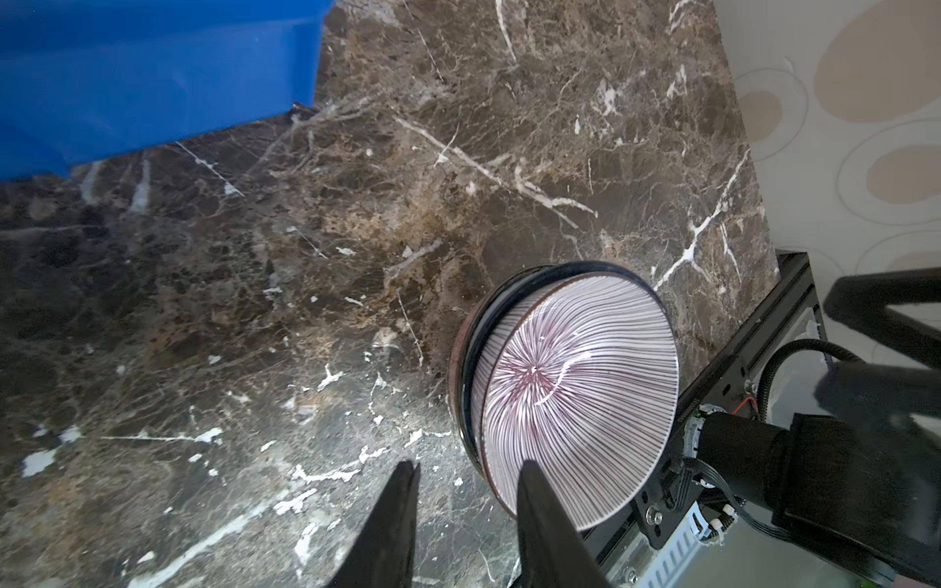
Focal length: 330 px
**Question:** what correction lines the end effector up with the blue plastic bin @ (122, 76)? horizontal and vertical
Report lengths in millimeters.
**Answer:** 106 mm to the left / 98 mm up.

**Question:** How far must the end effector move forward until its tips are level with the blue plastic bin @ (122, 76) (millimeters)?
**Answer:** 61 mm.

